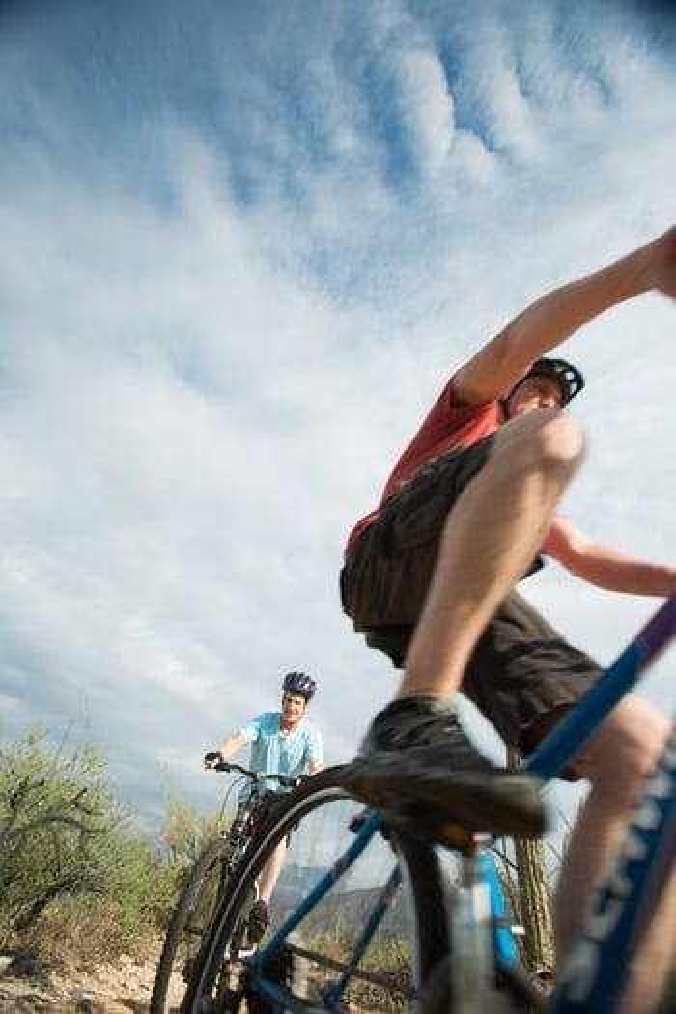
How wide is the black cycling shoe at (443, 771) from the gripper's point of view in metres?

About 0.11 m.

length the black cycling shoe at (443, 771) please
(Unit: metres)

About 0.26 m.

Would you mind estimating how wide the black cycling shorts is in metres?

About 0.46 m.

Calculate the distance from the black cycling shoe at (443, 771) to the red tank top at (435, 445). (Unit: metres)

About 0.77 m.

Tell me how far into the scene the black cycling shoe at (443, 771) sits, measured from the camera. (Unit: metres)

About 1.24 m.

